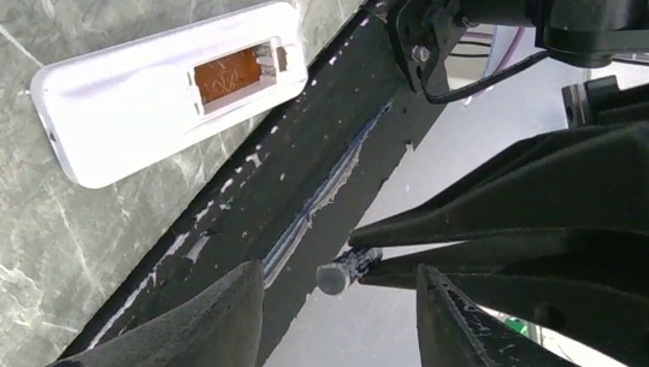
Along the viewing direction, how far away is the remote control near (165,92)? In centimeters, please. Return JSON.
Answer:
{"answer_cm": 22.0}
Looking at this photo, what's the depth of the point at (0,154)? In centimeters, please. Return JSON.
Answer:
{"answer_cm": 19.9}
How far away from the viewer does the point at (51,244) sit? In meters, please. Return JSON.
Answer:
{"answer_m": 0.220}
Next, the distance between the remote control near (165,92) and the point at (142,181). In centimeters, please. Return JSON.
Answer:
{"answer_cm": 4.9}
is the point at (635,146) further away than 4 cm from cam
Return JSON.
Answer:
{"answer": true}
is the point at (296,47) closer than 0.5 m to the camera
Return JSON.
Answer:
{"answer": true}
